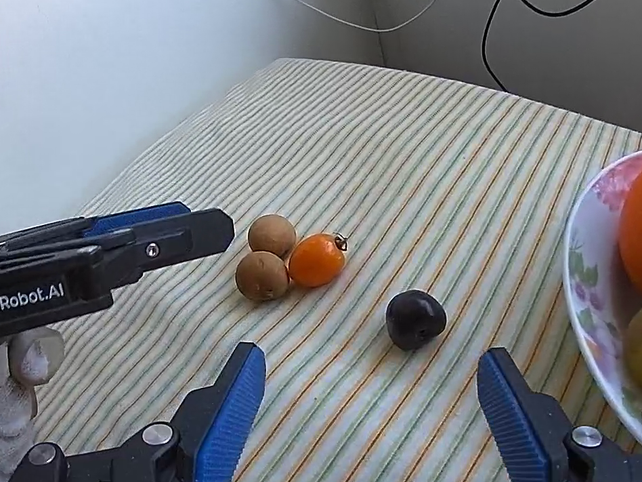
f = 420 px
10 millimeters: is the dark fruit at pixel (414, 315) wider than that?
Yes.
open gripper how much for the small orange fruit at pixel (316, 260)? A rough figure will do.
Approximately 28 millimeters.
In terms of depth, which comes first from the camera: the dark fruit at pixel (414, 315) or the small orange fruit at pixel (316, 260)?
The dark fruit.
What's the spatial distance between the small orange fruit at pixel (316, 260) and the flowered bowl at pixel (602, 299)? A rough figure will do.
Approximately 132 millimeters.
